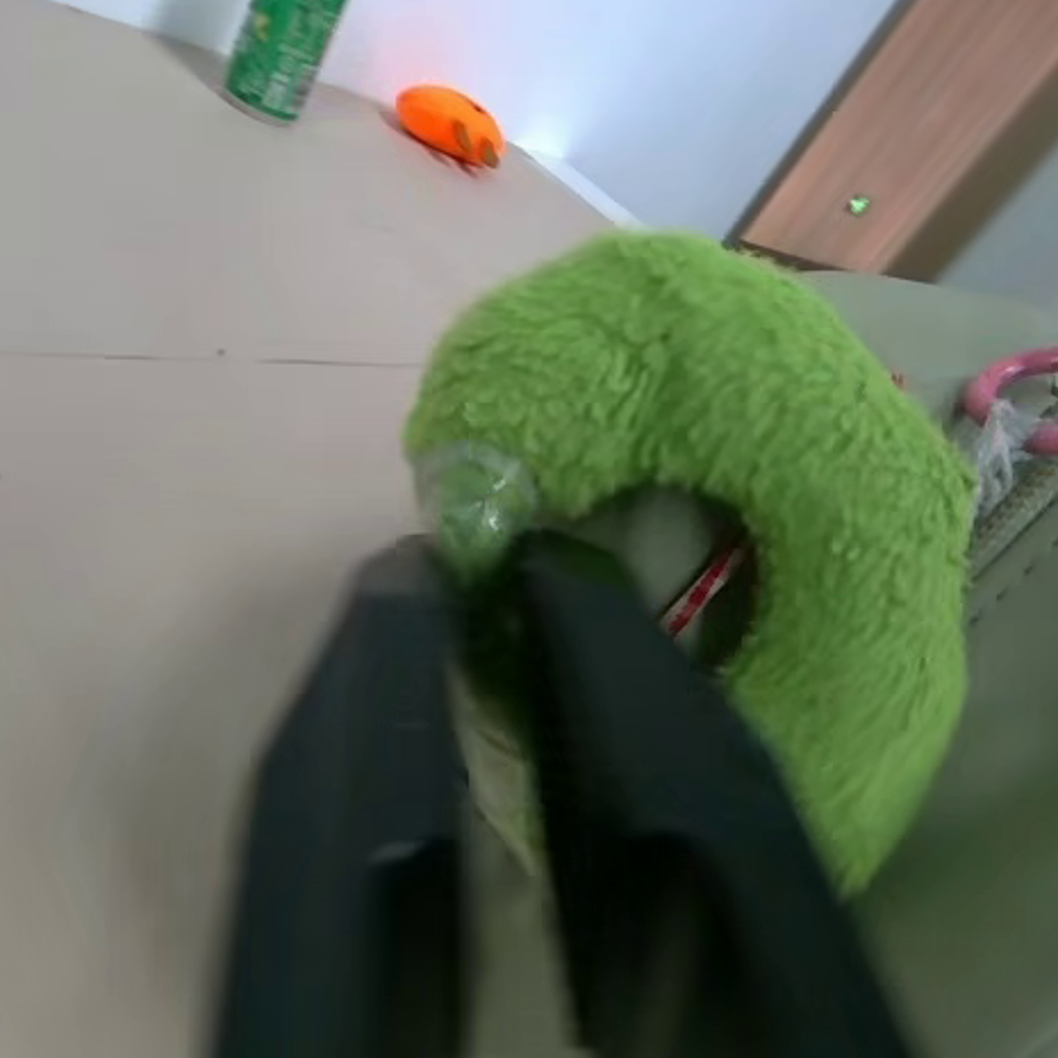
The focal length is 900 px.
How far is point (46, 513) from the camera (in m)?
0.22
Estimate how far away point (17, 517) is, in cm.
21.9
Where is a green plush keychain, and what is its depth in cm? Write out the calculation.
Location: (656, 358)
Opposite edges: (480, 301), (960, 702)
Apparent size = sqrt((960 - 480)**2 + (702 - 301)**2) = 625 px
Real size ~ 6.8 cm
Distance = focal length * real size / apparent size = 900 * 6.8 / 625 = 9.8 cm
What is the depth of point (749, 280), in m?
0.10
